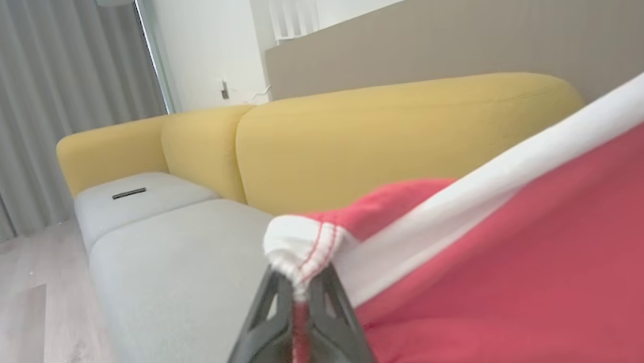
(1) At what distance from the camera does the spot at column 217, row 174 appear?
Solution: The camera sees the spot at column 217, row 174 at a depth of 1.75 m.
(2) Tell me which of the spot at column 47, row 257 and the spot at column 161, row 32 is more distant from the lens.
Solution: Comparing how far the spot at column 47, row 257 and the spot at column 161, row 32 are from the camera, the farther is the spot at column 161, row 32.
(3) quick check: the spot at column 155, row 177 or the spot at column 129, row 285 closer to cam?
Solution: When the spot at column 155, row 177 and the spot at column 129, row 285 are compared by distance to the camera, the closer is the spot at column 129, row 285.
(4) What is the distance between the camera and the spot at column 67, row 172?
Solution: Measured from the camera, the spot at column 67, row 172 is 2.38 m away.
